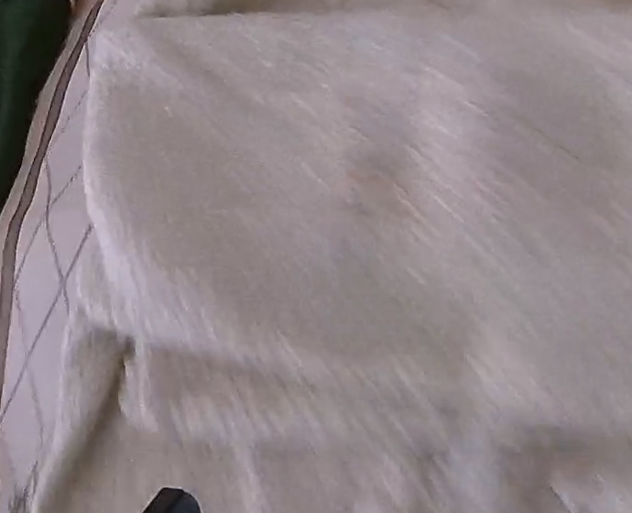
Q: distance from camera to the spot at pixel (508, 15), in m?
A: 0.209 m
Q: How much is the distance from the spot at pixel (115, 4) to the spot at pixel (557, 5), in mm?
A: 333 mm
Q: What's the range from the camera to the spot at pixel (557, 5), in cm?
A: 19.9 cm
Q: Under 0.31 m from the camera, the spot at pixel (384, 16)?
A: Yes
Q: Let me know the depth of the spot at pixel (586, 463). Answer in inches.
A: 6.0 in
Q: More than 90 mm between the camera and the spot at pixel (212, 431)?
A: Yes
